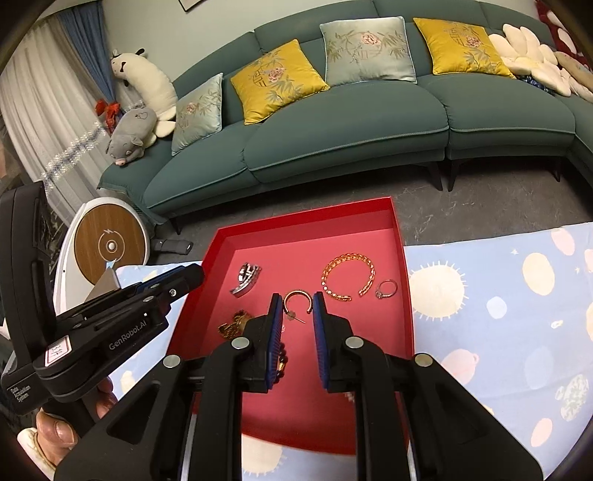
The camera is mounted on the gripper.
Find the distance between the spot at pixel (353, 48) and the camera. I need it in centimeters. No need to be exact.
71 centimetres

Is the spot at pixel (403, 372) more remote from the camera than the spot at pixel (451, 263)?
no

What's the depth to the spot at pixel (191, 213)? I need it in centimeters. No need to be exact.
145 centimetres

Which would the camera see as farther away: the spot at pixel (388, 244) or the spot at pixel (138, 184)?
the spot at pixel (138, 184)

